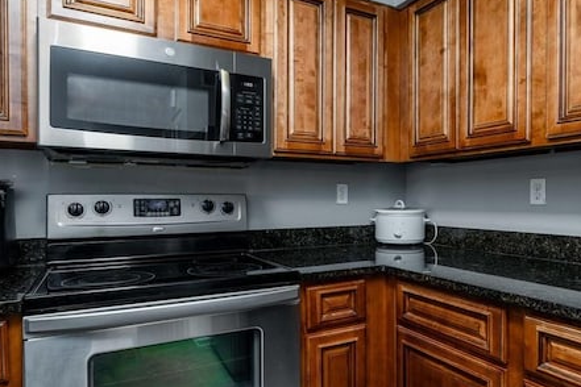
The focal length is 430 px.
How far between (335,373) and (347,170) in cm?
116

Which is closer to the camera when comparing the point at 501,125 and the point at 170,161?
the point at 501,125

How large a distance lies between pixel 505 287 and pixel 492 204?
89 cm

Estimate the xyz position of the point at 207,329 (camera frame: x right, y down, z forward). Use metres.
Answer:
(-0.27, 0.45, 1.42)

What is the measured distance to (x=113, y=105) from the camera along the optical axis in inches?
64.3

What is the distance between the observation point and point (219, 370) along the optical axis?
148cm

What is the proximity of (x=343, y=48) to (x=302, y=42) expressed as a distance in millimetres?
220

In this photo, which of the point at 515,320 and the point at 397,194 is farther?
the point at 397,194

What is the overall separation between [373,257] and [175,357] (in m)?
0.93

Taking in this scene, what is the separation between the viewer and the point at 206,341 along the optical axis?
4.76 feet

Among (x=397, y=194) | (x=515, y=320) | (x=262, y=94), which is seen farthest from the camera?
(x=397, y=194)

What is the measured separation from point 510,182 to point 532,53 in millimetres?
651

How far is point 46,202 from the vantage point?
184 centimetres

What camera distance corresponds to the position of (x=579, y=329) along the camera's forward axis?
1018mm

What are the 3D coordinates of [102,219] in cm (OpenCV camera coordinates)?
(-78, 11, 188)

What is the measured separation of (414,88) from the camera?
2090 millimetres

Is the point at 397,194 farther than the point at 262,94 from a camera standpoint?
Yes

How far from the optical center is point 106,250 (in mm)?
1864

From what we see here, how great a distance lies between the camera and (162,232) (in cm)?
196

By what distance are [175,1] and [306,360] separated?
1488mm

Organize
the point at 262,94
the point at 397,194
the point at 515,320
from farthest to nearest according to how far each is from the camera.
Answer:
the point at 397,194, the point at 262,94, the point at 515,320

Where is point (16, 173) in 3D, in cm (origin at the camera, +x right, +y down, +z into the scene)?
(-108, -8, 183)

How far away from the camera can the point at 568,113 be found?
4.54ft
